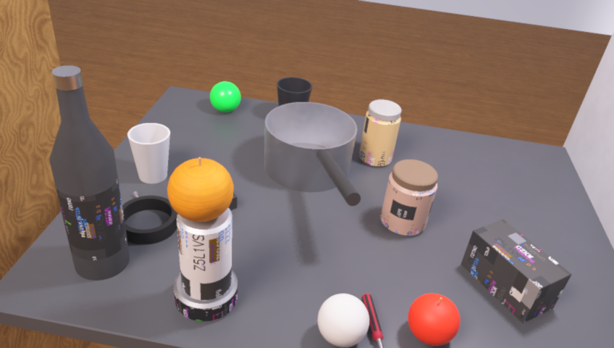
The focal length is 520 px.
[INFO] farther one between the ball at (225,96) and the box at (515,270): ball
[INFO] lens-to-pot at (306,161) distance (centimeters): 90.5
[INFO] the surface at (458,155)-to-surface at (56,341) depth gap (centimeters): 36.8
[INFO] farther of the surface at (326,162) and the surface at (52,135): surface at (52,135)
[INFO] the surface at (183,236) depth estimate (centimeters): 62.0
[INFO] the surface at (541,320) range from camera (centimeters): 74.8
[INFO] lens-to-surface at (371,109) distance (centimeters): 97.6
